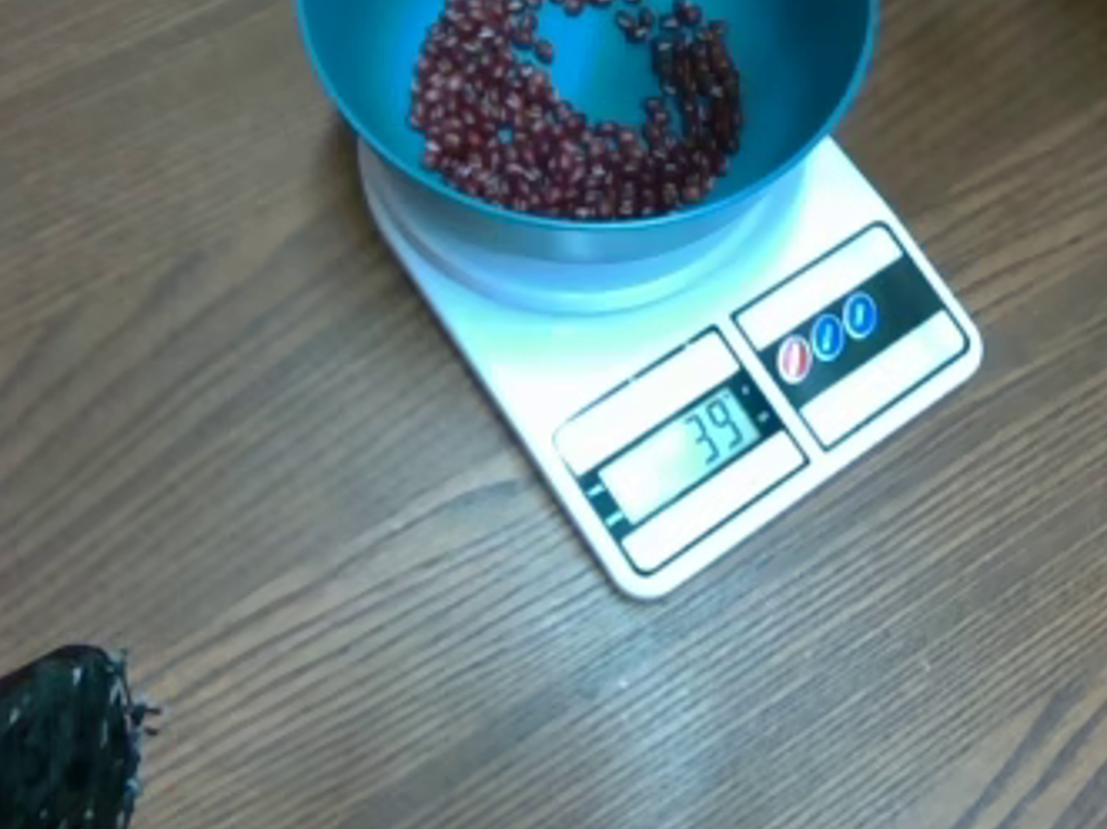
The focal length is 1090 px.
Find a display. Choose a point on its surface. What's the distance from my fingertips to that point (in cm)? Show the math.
Where the fingertips would meet: pixel (654, 711), depth ≈ 9.5 cm
Display: pixel (707, 436), depth ≈ 35.2 cm
Ahead = object depth - fingertip depth = 35.2 - 9.5 = 25.7 cm
Right of the fingertips ≈ 1.5 cm
Down from the fingertips ≈ 0.2 cm
Total distance = √(ahead² + right² + down²) = √(25.7² + 1.5² + 0.2²) = 25.7 cm
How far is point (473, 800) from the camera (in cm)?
32.4
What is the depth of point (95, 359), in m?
0.361
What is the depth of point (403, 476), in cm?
35.6
